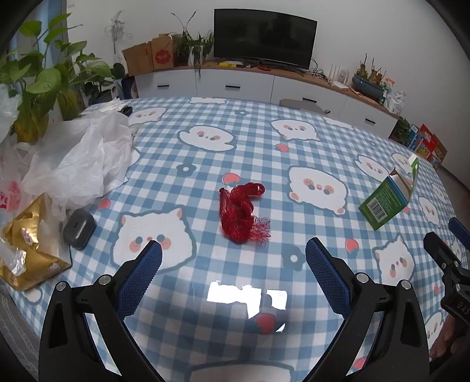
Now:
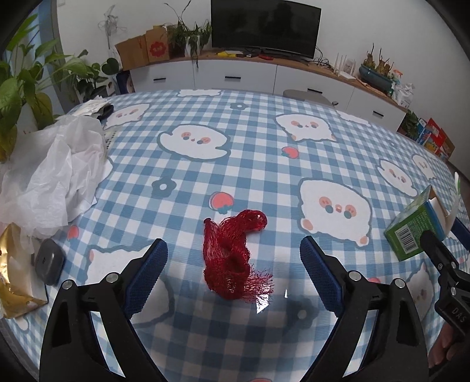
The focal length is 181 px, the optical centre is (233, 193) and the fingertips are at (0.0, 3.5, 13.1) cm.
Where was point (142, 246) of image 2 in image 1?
[170, 209]
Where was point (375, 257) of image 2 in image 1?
[351, 224]
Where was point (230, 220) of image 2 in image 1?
[239, 187]
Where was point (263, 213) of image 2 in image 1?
[262, 185]
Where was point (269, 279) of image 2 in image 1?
[267, 224]
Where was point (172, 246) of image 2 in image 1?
[195, 209]
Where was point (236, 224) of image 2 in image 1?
[244, 190]
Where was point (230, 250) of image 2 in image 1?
[240, 205]
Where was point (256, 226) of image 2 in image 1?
[257, 193]
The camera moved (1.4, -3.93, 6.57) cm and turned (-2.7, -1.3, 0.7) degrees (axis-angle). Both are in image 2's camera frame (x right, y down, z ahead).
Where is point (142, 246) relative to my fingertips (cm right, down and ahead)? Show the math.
In image 1: (170, 209)
Lens distortion: too large to triangulate
Estimated depth: about 15.2 cm
Right of the camera: about -8.7 cm
Down from the camera: about 5.1 cm
Offset = (right, down, depth) - fingertips = (-8.7, 5.1, 15.2) - (0.0, 3.5, 13.1) = (-8.7, 1.6, 2.1) cm
Would the fingertips close on that exact spot? no
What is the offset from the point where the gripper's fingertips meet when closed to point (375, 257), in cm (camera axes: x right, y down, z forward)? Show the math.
In image 1: (351, 224)
Lens distortion: too large to triangulate
Estimated depth: about 14.4 cm
Right of the camera: about 15.6 cm
Down from the camera: about 7.1 cm
Offset = (right, down, depth) - fingertips = (15.6, 7.1, 14.4) - (0.0, 3.5, 13.1) = (15.6, 3.6, 1.3) cm
Would the fingertips close on that exact spot? no
